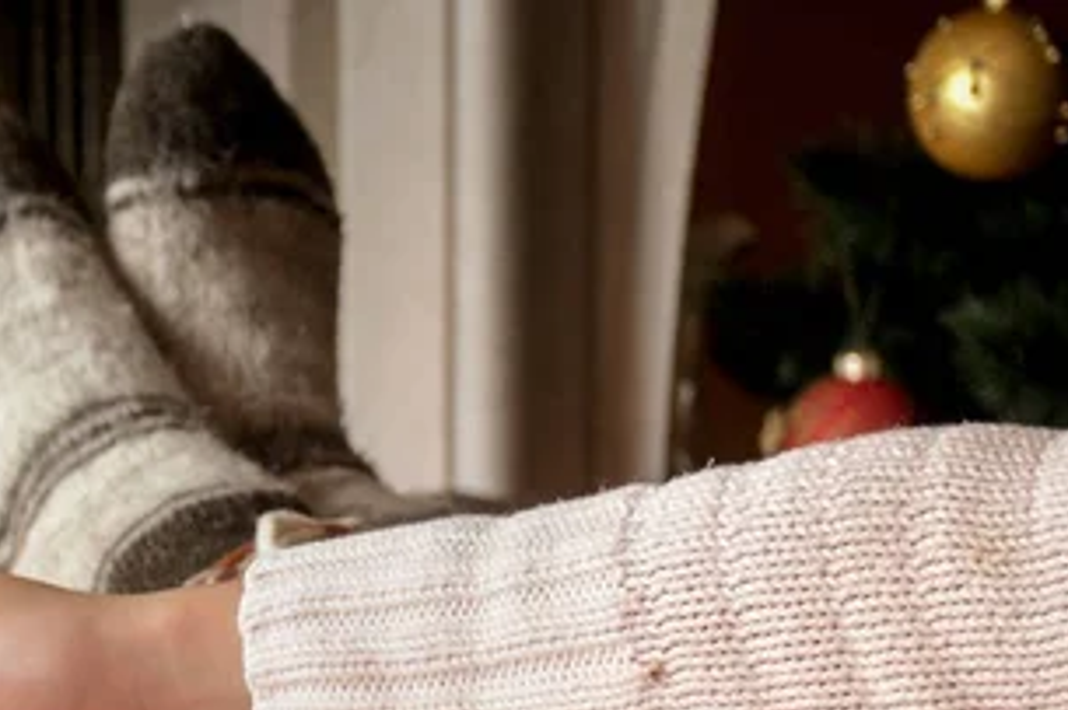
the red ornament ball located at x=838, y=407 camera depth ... 1.81 metres
